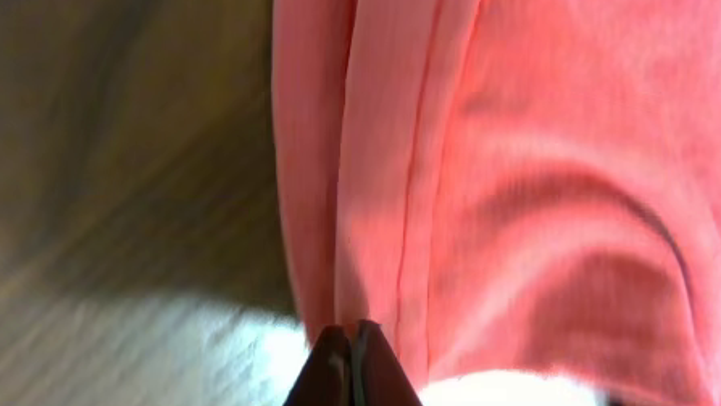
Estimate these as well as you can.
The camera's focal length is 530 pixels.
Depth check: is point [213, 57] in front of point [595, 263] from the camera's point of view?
yes

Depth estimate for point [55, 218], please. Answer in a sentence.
The z-distance from the camera to point [55, 218] is 8.9 cm.

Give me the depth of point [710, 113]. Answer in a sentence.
From the lens, point [710, 113] is about 10.2 cm away.

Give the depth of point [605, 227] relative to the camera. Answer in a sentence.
The distance from the camera to point [605, 227] is 10.5 cm.

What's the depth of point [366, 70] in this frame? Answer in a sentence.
From the lens, point [366, 70] is about 8.9 cm away.

